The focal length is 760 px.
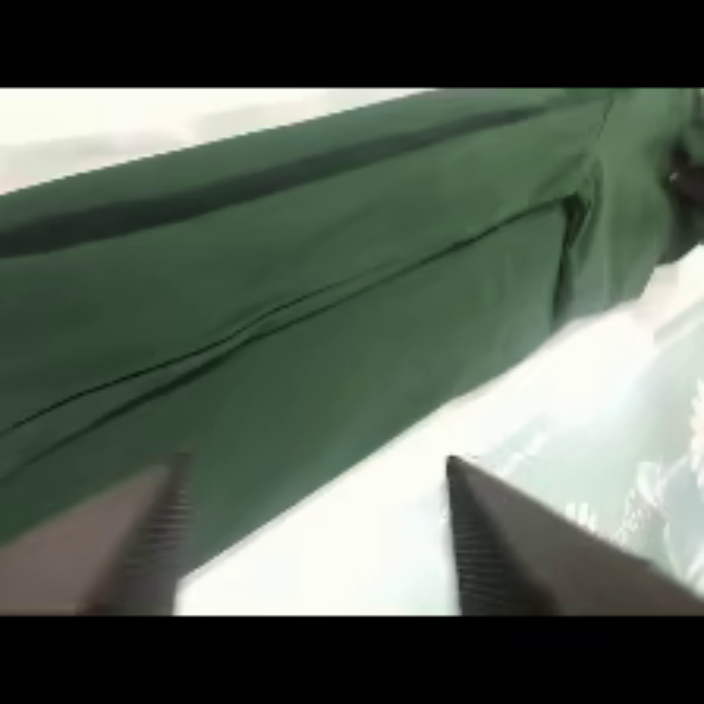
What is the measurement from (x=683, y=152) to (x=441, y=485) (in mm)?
374

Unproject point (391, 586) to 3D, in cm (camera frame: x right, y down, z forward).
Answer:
(3.2, 11.4, 38.6)

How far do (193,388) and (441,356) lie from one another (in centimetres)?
16.2

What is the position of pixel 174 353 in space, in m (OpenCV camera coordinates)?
(-0.058, -0.004, 0.286)

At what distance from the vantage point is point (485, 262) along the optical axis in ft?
1.416

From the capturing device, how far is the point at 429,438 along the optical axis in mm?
406

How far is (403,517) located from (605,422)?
24.3 cm

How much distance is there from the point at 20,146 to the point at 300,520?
0.190m

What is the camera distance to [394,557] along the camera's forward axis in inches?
15.23

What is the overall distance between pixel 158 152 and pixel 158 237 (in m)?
0.031

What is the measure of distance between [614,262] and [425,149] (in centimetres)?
22.9

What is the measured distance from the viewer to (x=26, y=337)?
0.245 m

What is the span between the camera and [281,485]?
32.8cm

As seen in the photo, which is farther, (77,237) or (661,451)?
(661,451)

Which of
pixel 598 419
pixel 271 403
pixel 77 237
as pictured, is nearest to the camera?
pixel 77 237

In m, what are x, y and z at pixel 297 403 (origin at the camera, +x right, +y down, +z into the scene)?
(-0.014, 0.018, 0.332)

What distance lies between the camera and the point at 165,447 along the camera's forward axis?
0.932 ft

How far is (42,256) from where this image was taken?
24.8 cm

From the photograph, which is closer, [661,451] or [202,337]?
[202,337]

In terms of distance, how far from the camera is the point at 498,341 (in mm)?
449

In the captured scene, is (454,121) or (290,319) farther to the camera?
(454,121)

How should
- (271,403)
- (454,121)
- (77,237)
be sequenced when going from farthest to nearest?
(454,121) > (271,403) > (77,237)

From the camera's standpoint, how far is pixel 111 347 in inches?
10.51
